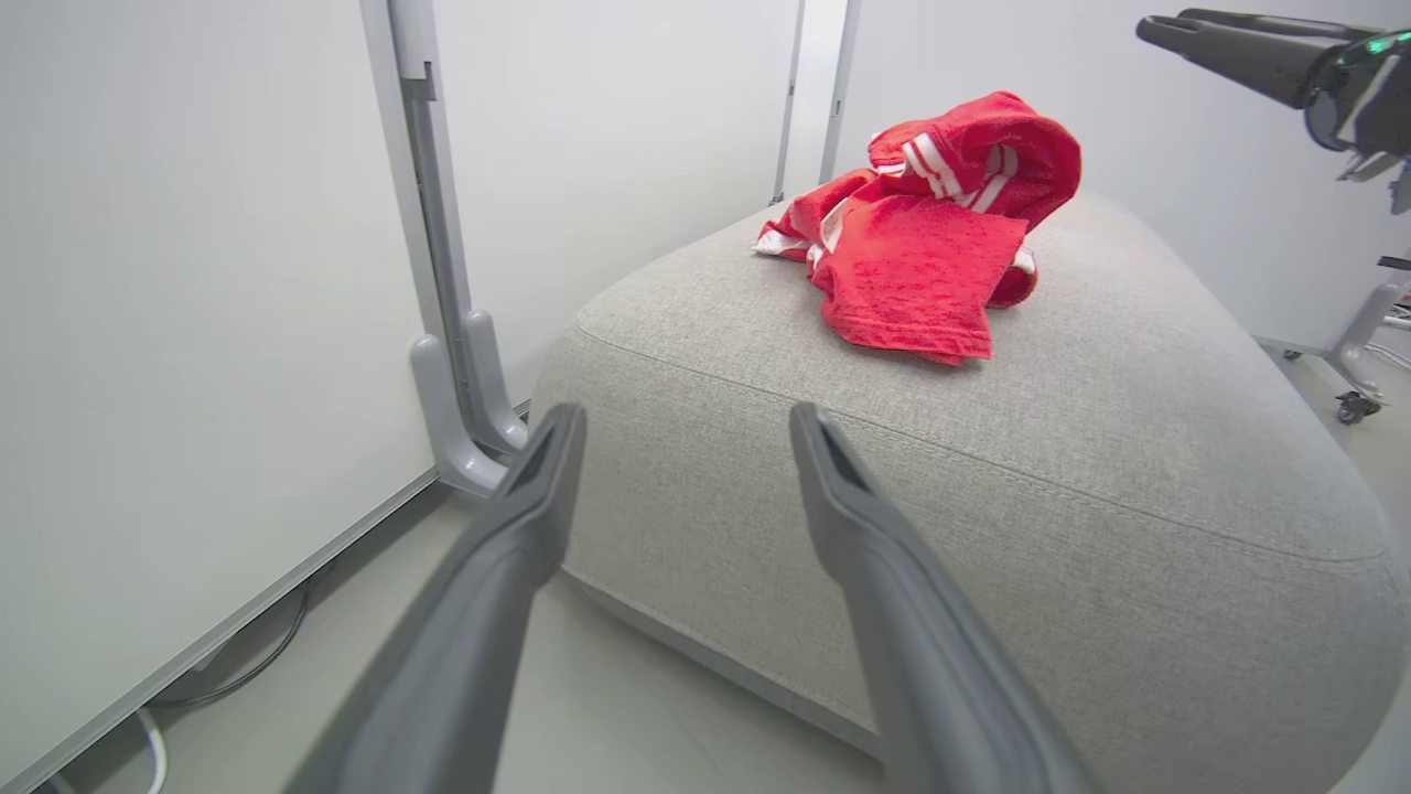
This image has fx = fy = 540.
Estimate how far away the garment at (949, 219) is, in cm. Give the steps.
Actual size ≈ 17.5 cm
Edges: (836, 331), (1051, 120)
Size in the image = √((1051 − 836)² + (331 − 120)²) = 301 px
Distance from the camera = focal length × actual size / size in the image = 540 × 17.5 / 301 = 31.4 cm
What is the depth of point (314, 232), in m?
0.445
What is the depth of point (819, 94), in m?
1.385
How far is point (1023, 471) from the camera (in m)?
0.276
